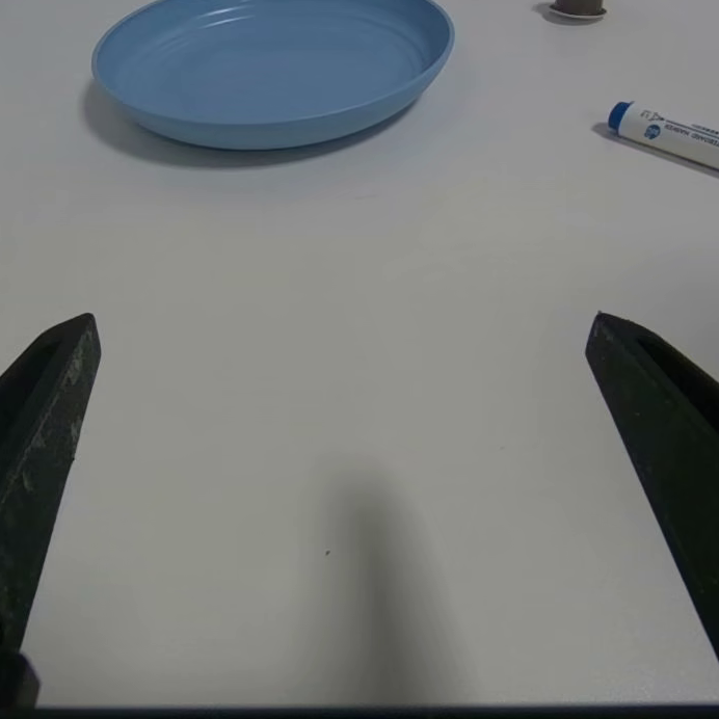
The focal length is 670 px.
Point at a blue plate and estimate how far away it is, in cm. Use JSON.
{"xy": [263, 62], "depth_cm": 39.6}
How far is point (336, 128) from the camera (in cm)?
31.6
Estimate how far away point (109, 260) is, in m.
0.285
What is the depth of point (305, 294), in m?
0.260
